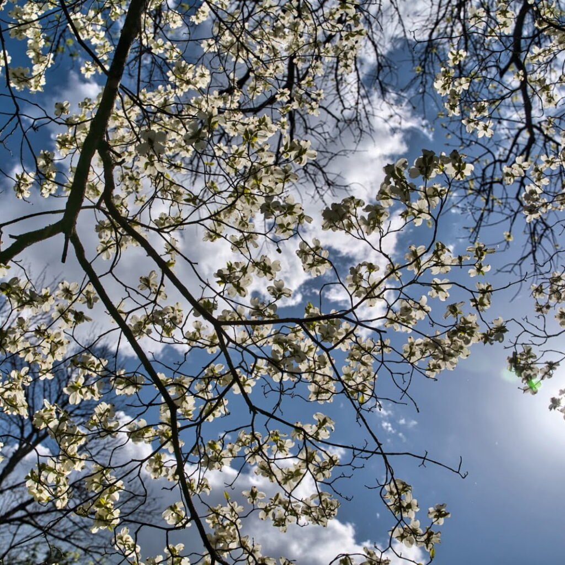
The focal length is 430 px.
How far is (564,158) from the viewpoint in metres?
3.65

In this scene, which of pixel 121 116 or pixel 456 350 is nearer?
pixel 456 350

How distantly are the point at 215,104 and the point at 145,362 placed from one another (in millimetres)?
2697

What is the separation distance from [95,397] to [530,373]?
2.98m

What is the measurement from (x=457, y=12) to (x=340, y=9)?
1819mm

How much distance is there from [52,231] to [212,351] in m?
1.32

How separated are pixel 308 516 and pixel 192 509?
106 cm

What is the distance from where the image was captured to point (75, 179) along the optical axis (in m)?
2.59

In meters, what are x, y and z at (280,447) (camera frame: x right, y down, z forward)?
(-0.02, 1.14, 3.00)

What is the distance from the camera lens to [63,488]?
2.75m

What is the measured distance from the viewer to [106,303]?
2.63 metres

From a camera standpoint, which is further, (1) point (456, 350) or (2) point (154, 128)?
(2) point (154, 128)

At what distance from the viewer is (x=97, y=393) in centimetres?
285

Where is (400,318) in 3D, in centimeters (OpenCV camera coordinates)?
(82, 25, 302)

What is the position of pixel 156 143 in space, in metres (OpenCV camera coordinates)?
(-0.64, -0.70, 2.20)

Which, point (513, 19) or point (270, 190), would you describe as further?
point (513, 19)

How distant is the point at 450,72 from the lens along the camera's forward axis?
13.6ft

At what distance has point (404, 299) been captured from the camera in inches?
114

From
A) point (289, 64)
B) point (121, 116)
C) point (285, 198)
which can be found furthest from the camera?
point (289, 64)

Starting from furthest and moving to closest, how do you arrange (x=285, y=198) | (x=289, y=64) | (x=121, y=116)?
(x=289, y=64) > (x=121, y=116) > (x=285, y=198)

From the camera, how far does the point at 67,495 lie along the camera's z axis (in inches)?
107

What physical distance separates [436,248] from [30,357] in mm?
2923

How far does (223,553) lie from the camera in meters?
2.78
